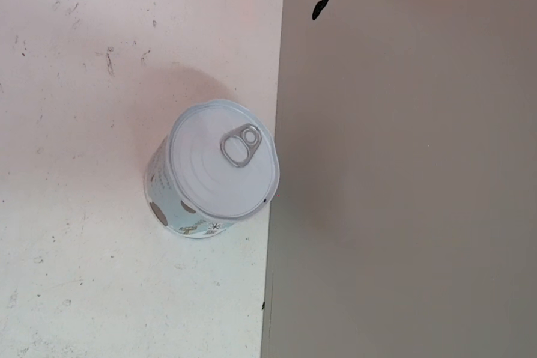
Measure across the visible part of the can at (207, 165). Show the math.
Actual size: about 7.0 cm
Opposite edges: (181, 114), (237, 222)
Apparent size = sqrt((237 - 181)^2 + (222 - 114)^2) = 122 px
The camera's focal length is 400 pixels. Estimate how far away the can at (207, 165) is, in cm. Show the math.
Distance = focal length * actual size / apparent size = 400 * 7.0 / 122 = 23.0 cm
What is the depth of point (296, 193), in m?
0.294
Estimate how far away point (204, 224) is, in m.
0.250
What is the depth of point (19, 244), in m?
0.239
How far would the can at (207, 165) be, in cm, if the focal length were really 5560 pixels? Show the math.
Distance = focal length * actual size / apparent size = 5560 * 7.0 / 122 = 319.0 cm
